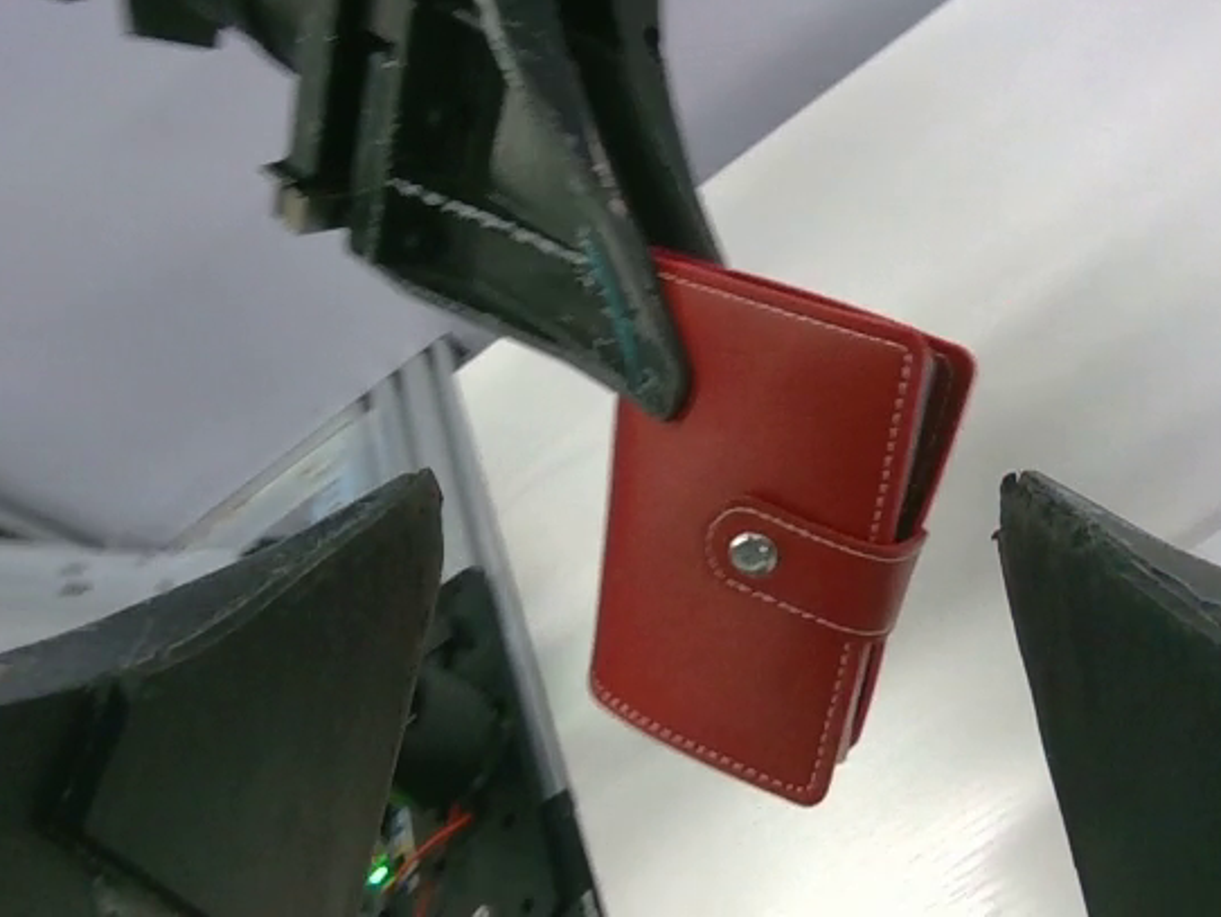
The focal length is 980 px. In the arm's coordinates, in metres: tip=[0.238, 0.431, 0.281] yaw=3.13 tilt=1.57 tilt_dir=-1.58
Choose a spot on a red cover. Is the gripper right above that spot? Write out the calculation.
Red cover: pixel (776, 487)
Spot straight below the gripper: (855, 632)
Gap right in the picture ≈ -0.006 m
Gap up in the picture ≈ 0.025 m
Picture right, in the arm's axes = (cos(yaw), sin(yaw)) = (cos(3.13), sin(3.13)) = (-1.000, 0.012)
Picture up, in the arm's axes = (-sin(yaw), cos(yaw)) = (-0.012, -1.000)
Move = gap right * picture right + gap up * picture up = -0.006 * (-1.000, 0.012) + 0.025 * (-0.012, -1.000) = (0.006, -0.025) m
New position = tip + move = (0.238, 0.431) + (0.006, -0.025) = (0.244, 0.406) m
Length of the move = sqrt(0.006^2 + (-0.025)^2) = 0.026 m
Lined up (within 0.02 m)? 0.026 >= 0.02, so no
